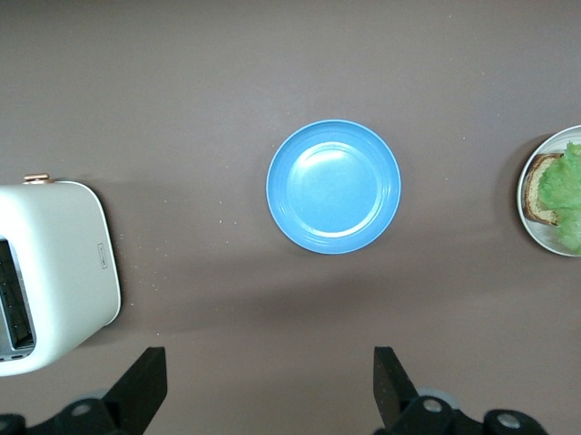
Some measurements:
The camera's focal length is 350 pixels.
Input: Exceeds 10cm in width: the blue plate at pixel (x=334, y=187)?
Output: Yep.
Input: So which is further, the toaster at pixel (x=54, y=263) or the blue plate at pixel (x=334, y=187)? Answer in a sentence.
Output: Between the toaster at pixel (x=54, y=263) and the blue plate at pixel (x=334, y=187), the object deeper in the scene is the blue plate.
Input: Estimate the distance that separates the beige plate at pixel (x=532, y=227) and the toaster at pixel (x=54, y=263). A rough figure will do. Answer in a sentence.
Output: The segment joining the beige plate at pixel (x=532, y=227) and the toaster at pixel (x=54, y=263) has a length of 66cm.
